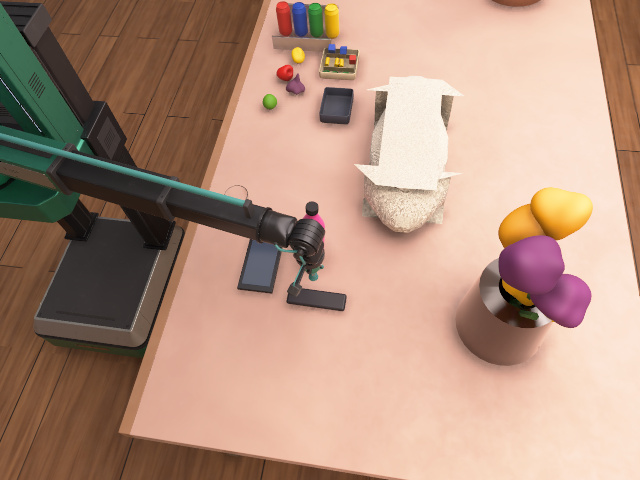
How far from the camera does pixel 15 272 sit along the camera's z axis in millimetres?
2386

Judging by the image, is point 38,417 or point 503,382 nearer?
point 503,382

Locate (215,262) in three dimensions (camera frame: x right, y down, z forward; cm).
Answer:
(-29.9, 6.4, 147.2)

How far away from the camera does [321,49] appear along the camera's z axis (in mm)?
1892

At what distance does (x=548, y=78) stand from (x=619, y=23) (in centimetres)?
172.2

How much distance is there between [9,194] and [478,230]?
130.6 centimetres

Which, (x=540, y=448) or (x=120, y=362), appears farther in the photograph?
(x=120, y=362)

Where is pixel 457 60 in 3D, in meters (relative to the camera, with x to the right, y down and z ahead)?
(0.491, -0.640, 1.834)

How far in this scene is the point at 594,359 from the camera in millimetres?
1266

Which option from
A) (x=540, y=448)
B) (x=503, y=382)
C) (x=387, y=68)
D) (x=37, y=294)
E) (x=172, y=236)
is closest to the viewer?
(x=540, y=448)

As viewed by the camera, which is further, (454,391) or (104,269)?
(104,269)

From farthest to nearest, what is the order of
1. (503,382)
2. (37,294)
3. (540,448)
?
(37,294) → (503,382) → (540,448)

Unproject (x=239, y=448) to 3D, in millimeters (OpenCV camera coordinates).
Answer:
(-190, 491, 1211)

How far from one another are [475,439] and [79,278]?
1.614 metres

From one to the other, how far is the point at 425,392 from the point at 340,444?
0.240 m

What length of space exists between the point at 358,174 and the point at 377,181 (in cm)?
22.4

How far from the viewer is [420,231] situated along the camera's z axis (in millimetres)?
1483

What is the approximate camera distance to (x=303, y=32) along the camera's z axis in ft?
6.321

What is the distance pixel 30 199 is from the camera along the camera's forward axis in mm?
1389

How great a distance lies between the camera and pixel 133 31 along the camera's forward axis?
323.9 centimetres

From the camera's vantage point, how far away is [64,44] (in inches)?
126.57

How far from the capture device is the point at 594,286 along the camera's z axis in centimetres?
136.3

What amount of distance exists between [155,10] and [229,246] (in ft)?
8.234
